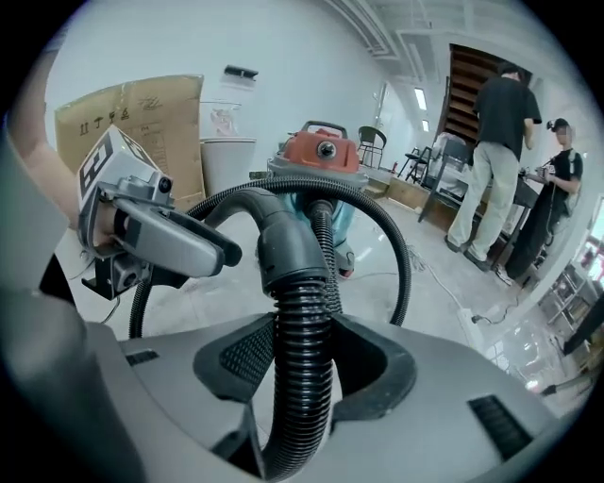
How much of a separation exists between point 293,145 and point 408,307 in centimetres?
64.0

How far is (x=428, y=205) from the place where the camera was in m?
1.15

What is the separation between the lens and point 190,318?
0.30 metres

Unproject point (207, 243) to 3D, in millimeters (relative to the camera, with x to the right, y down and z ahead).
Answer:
(-63, 0, 83)

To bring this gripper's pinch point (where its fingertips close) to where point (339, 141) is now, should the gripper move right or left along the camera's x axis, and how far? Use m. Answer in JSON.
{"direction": "right", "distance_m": 0.091}

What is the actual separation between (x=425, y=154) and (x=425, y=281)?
2.37 m

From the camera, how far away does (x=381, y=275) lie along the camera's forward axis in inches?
21.62

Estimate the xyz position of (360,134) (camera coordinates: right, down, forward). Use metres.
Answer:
(0.979, -1.871, 2.006)

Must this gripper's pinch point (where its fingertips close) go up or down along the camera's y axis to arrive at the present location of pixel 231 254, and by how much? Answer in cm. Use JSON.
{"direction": "up", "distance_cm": 4.2}

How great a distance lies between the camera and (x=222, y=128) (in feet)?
2.14

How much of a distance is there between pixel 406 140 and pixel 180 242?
6.70m

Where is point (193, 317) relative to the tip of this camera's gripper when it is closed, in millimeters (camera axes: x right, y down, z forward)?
(-295, 151, 202)

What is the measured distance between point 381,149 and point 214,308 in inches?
119.96

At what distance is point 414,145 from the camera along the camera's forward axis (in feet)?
16.01

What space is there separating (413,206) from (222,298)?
215.3cm

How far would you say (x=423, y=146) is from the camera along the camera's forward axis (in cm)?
453.4

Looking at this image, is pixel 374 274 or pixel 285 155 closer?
pixel 285 155

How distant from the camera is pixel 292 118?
1.33m

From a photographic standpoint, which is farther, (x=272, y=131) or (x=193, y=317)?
(x=272, y=131)

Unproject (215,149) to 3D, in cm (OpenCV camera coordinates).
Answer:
(-46.6, -49.5, 60.3)

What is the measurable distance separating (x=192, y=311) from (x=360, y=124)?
331.8 centimetres

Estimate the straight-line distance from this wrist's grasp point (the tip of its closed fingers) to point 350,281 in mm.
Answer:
441

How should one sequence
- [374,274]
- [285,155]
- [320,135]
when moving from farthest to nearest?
[374,274]
[285,155]
[320,135]

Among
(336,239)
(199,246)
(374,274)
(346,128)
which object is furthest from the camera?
(346,128)

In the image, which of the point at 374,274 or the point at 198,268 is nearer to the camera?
the point at 198,268

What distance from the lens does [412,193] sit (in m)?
1.53

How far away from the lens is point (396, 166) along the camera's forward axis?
436.0 centimetres
